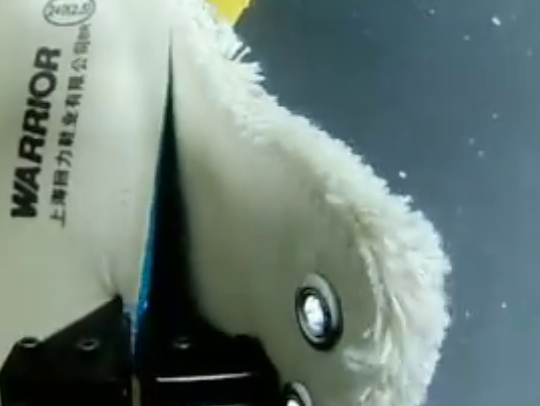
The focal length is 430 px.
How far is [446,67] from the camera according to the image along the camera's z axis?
0.528 feet

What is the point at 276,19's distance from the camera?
0.483 ft

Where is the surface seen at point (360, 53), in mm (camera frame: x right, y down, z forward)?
(37, -54, 153)

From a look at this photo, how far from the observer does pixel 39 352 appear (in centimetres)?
7.5

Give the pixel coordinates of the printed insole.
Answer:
(65,179)

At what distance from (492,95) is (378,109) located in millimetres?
62

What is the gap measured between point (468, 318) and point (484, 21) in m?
0.13

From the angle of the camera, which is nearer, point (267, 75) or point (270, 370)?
point (270, 370)

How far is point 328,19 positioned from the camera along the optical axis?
15.1cm

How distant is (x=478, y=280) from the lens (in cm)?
16.3

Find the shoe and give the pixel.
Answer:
[284,179]

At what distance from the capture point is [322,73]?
0.492 feet

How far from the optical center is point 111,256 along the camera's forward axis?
0.10m

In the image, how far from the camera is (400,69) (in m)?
0.16

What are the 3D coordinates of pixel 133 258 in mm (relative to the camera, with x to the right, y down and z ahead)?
(-34, 14, 103)

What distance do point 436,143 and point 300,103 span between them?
0.06m

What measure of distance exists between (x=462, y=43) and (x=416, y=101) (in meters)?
0.04

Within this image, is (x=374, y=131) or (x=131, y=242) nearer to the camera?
(x=131, y=242)
